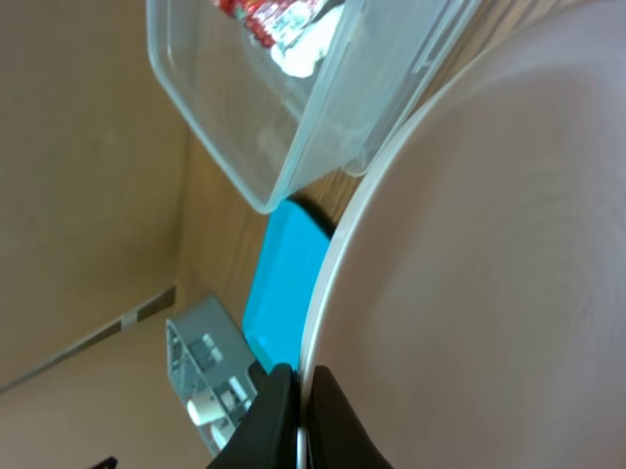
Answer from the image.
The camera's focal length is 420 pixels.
Operator: Need to know the nearer one: the point at (119, 272) or the point at (477, 231).
Robot: The point at (477, 231).
Operator: What is the depth value of the point at (471, 184)? In mm, please. Roughly is fine.
Robot: Approximately 106mm.
Operator: I'd like the distance from the camera to the point at (76, 81). In mm, please. Roughly is fine.
Robot: Approximately 441mm.
